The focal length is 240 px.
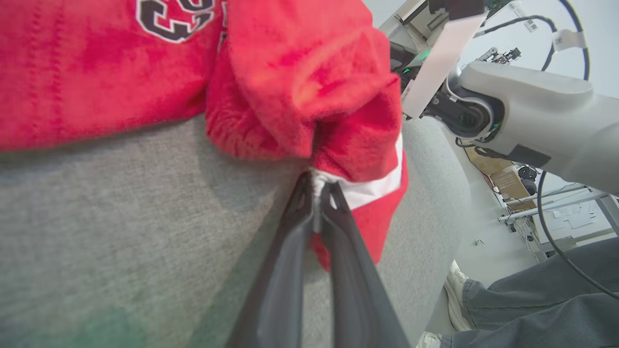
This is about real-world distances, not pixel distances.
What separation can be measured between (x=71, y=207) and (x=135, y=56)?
46 mm

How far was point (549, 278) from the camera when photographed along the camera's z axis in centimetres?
57.4

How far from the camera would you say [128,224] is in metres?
0.064

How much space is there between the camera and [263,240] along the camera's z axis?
92 millimetres

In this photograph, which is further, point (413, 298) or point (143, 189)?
point (413, 298)

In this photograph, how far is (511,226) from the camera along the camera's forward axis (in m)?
2.120

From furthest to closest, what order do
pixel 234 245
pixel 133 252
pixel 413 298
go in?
pixel 413 298 > pixel 234 245 > pixel 133 252

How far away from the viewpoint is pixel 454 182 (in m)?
0.335

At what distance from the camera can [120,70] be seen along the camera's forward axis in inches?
2.62

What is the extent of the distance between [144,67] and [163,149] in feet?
0.085

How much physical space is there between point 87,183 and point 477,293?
3.211 ft

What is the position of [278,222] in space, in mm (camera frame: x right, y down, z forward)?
(-13, 23, 99)

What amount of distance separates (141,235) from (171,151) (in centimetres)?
2.9

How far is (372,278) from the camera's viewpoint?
6.2cm

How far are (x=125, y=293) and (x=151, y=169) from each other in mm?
35

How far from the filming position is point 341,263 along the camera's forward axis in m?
0.069

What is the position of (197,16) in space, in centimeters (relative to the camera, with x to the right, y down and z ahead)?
(-4.2, -5.6, 8.5)

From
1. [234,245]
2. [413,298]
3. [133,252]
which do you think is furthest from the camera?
[413,298]

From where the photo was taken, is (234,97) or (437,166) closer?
(234,97)

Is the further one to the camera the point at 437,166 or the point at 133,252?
the point at 437,166

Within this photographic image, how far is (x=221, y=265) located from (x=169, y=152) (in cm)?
4.2

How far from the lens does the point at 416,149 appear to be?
25.8 cm

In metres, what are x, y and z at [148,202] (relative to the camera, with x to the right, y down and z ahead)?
(-0.048, 0.011, 0.069)
